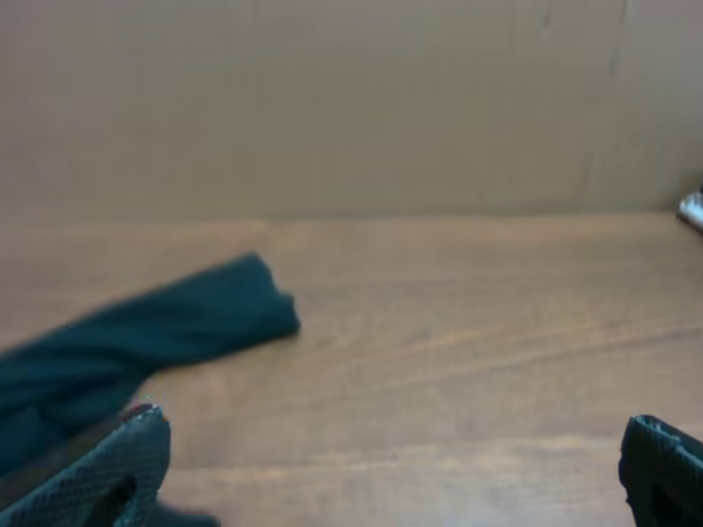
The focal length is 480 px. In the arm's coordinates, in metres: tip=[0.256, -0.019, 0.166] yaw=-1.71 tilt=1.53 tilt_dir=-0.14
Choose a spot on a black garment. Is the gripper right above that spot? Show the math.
Black garment: pixel (60, 382)
Spot straight below the gripper: below the picture
Offset right in the picture: about -0.211 m
Offset up in the picture: about 0.163 m
Picture right, in the arm's axes = (cos(yaw), sin(yaw)) = (cos(-1.71), sin(-1.71)) = (-0.139, -0.990)
Picture up, in the arm's axes = (-sin(yaw), cos(yaw)) = (0.990, -0.139)
Move = offset right * picture right + offset up * picture up = -0.211 * (-0.139, -0.990) + 0.163 * (0.990, -0.139) = (0.191, 0.186) m
New position = tip + move = (0.256, -0.019) + (0.191, 0.186) = (0.447, 0.167) m
Distance to move = sqrt(0.191^2 + 0.186^2) = 0.267 m
Lined up (within 0.02 m)? 0.267 >= 0.02, so no
